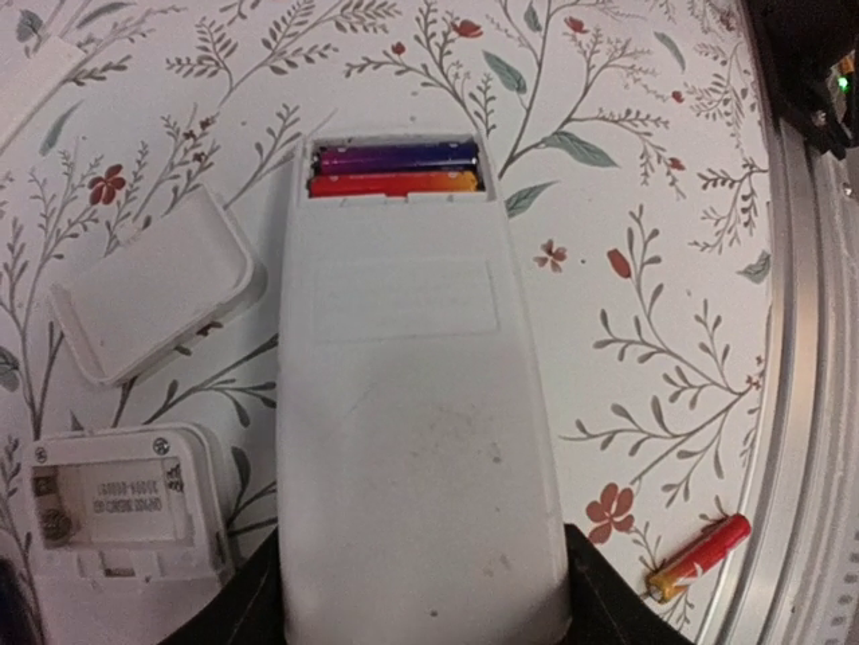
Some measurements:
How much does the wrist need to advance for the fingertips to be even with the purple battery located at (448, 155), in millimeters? Roughly 69 millimeters.
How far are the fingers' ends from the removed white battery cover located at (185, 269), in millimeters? About 94 millimeters straight-line.
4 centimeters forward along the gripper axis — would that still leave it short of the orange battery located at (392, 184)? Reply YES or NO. YES
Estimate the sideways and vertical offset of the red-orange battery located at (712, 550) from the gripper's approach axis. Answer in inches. Shift 3.6 inches to the right and 1.2 inches down.
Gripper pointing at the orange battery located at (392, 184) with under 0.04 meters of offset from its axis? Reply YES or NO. NO
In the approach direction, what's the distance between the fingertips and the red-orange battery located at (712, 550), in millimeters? 9 millimeters in the pointing direction.
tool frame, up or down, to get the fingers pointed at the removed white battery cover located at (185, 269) It's up.
